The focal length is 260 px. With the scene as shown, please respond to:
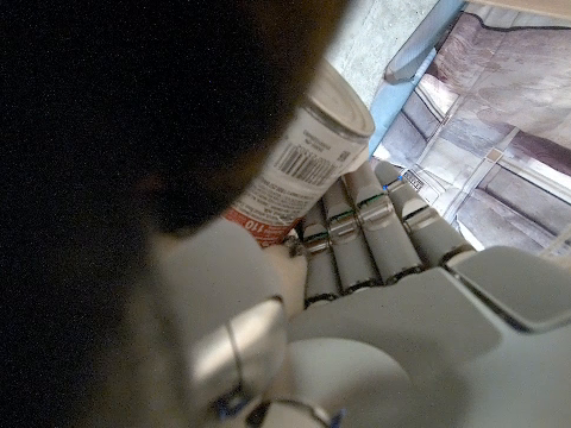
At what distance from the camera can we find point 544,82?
44.7 centimetres

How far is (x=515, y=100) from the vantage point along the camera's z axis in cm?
48.6

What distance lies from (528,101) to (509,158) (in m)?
0.105

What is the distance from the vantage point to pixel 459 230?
53.0cm

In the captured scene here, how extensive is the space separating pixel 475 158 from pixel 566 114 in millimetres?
153

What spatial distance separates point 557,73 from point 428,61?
286 mm

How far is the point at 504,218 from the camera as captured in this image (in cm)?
45.9

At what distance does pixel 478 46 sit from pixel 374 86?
0.846 feet

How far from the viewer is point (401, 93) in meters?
0.698

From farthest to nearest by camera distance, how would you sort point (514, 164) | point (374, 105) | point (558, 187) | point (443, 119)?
1. point (374, 105)
2. point (443, 119)
3. point (514, 164)
4. point (558, 187)

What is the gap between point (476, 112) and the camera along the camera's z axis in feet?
1.827

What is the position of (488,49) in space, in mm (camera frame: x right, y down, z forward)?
(472, -352, 572)

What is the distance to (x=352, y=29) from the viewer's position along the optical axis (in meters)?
0.645

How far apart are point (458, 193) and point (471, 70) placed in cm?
29.0

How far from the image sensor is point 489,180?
0.495m

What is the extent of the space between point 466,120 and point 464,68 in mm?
139

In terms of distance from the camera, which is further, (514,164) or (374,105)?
(374,105)

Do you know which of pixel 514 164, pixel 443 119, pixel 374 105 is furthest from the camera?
pixel 374 105

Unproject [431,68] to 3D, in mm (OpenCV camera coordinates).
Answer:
(377, -344, 649)

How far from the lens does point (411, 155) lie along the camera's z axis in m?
0.713

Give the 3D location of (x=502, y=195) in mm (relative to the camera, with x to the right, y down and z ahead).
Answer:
(422, -33, 468)

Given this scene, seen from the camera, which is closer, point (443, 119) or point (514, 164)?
point (514, 164)

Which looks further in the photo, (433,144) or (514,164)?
(433,144)
